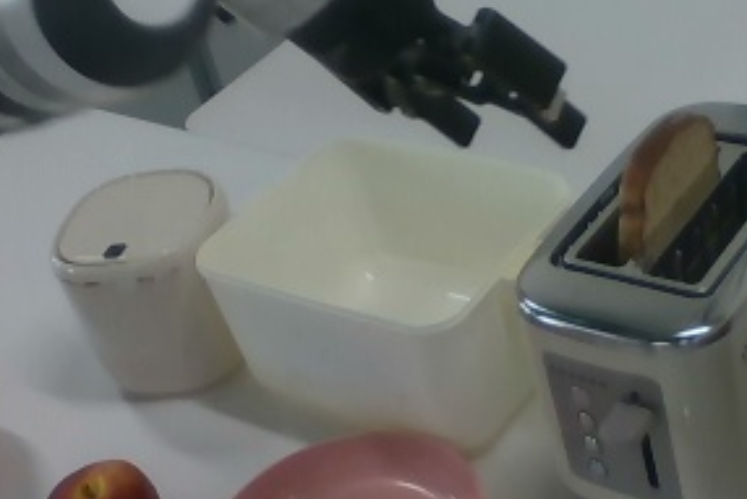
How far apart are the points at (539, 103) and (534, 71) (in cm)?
2.7
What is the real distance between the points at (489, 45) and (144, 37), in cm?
19.3
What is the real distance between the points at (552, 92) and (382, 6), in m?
0.100
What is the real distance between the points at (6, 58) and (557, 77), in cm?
28.1
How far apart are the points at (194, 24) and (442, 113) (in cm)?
25.3
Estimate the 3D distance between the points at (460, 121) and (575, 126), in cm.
10.0
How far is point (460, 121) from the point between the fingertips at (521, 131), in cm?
4.5
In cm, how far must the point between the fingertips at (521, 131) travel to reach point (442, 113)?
5.0
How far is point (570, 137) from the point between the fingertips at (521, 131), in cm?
5.2
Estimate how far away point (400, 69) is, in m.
0.860
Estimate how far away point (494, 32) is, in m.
0.803
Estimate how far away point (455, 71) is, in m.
0.834
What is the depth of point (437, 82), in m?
0.837
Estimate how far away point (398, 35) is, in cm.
80.7
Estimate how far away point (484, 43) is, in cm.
80.0
